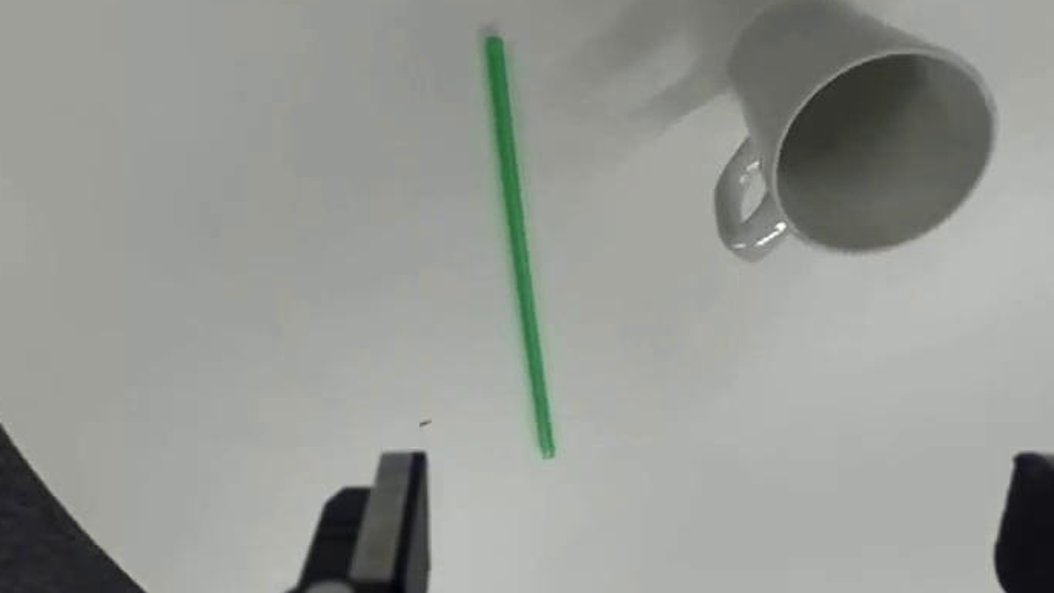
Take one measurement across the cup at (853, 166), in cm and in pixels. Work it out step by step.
True span: about 9.2 cm
Edge pixels: (844, 252), (870, 17)
Apparent span = sqrt((870 - 844)^2 + (252 - 17)^2) = 236 px
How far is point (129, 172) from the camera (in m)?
0.500
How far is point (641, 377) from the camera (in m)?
0.593
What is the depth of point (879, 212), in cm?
43.9
